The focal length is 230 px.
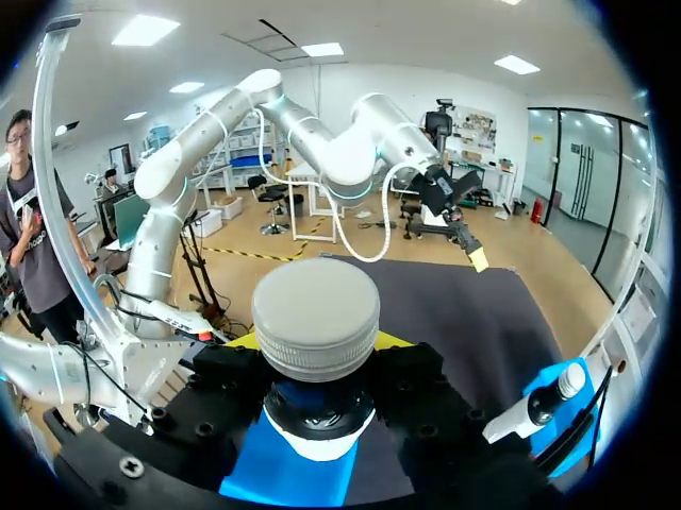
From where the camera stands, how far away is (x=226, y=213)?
2.868 metres

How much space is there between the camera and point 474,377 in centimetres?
30.8

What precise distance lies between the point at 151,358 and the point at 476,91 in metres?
5.089

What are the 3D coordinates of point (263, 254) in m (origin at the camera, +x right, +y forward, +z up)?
(-0.632, 2.142, -0.056)

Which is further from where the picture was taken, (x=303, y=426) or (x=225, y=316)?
(x=225, y=316)

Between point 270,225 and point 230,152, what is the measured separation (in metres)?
2.460

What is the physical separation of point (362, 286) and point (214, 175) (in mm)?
4890

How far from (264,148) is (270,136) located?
0.841 feet

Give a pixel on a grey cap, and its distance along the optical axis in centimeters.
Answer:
(316, 317), 7.1 centimeters

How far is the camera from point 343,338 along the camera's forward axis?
0.067 meters

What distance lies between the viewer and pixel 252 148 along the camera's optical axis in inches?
149.17

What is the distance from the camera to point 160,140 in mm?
3810

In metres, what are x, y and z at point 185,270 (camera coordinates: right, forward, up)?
(-1.407, 1.902, -0.214)

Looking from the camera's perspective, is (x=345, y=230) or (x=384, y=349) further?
(x=345, y=230)

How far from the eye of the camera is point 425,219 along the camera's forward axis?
2.341 metres

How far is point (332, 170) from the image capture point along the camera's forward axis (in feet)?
1.250

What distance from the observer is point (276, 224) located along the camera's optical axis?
8.717 ft

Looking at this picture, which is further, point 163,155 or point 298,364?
point 163,155
